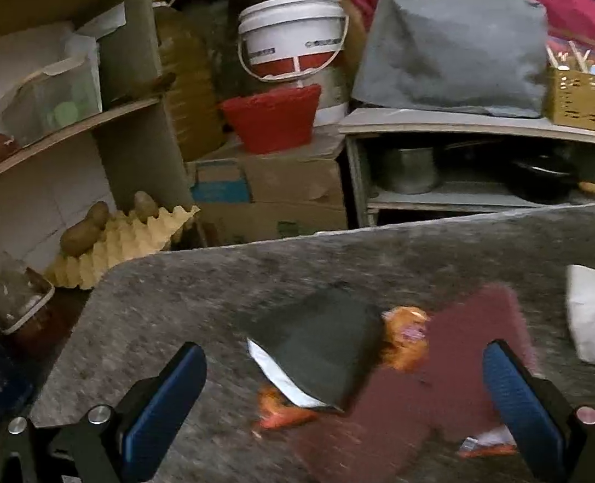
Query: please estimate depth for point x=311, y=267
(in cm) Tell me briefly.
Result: The z-distance from the camera to point x=311, y=267 is 33 cm.
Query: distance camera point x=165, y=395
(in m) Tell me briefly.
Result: From where the picture was taken, point x=165, y=395 is about 0.08 m away.
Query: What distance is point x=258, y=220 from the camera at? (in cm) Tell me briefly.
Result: Relative to the camera, point x=258, y=220 sits at a depth of 72 cm.
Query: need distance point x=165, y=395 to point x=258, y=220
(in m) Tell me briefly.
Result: Taking depth into account, point x=165, y=395 and point x=258, y=220 are 0.65 m apart.
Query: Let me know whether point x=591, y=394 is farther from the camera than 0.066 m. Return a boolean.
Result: True
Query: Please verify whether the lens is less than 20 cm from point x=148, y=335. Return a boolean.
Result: False
